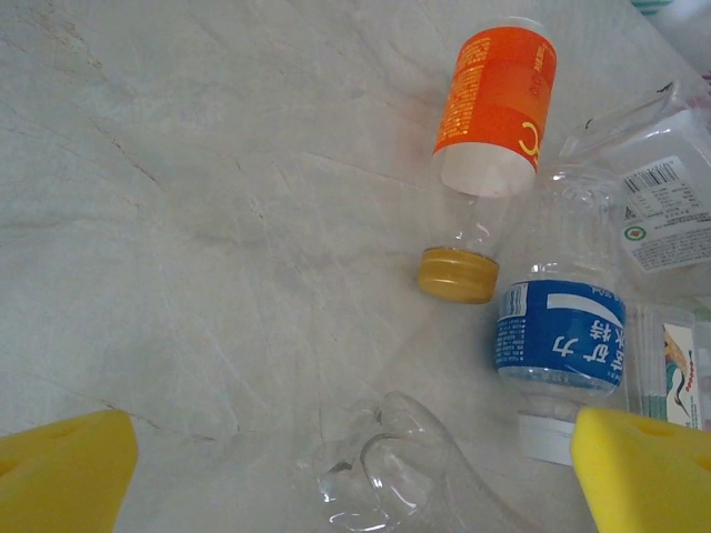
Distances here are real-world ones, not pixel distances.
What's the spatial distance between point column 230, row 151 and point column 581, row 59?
0.309 m

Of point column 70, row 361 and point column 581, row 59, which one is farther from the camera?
Point column 581, row 59

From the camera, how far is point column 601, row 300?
0.218 m

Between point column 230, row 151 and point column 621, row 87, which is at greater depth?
Point column 621, row 87

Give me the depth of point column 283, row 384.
0.207 m

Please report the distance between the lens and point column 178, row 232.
0.201 m

